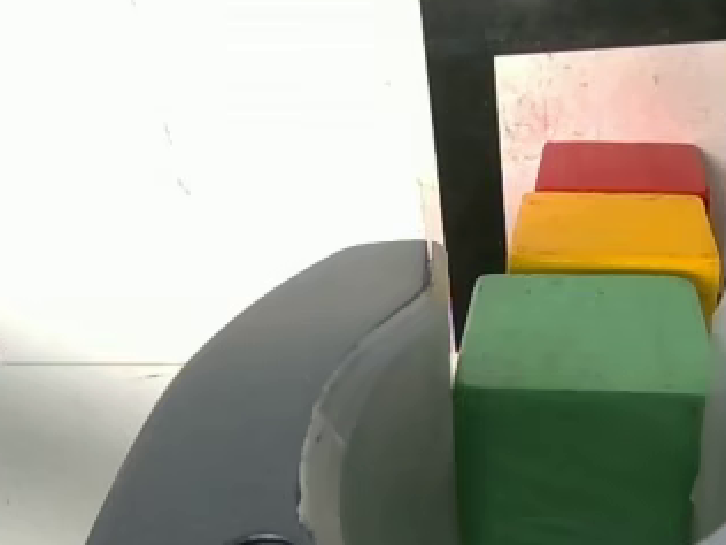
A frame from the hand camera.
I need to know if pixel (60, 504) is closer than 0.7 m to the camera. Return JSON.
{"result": true}
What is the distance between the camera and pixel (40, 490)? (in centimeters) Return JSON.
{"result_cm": 34.2}
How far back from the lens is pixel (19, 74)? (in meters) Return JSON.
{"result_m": 0.273}
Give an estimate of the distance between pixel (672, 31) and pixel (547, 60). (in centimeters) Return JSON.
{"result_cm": 3.2}
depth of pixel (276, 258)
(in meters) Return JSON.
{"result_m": 0.277}
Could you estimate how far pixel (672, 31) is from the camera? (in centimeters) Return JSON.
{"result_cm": 22.4}
